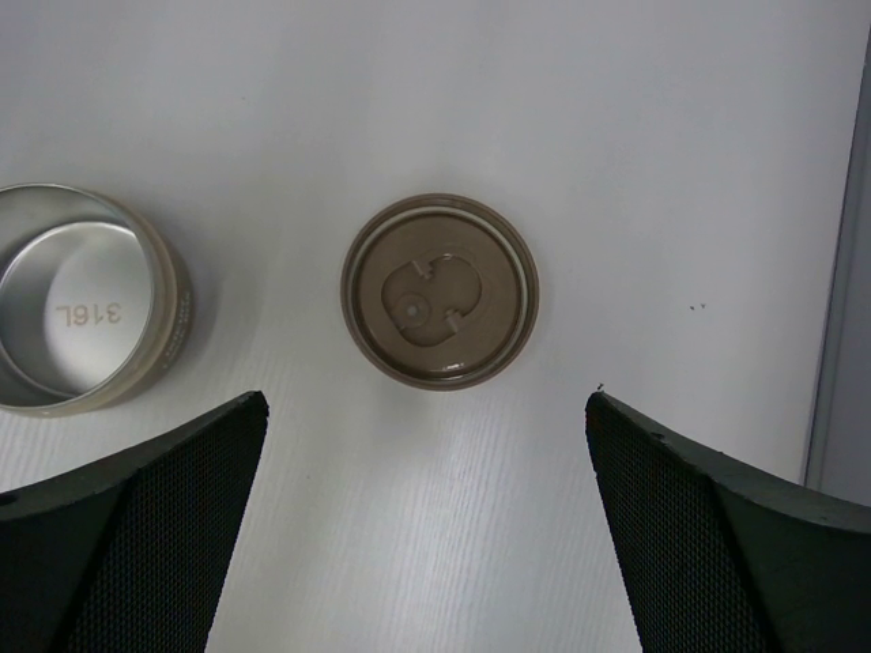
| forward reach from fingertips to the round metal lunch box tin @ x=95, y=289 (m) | 0.132 |
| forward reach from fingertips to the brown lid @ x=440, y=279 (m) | 0.148 |
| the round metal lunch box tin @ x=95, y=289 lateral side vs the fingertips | left |
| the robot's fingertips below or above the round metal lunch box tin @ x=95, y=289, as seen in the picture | below |
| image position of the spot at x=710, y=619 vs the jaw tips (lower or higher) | lower |
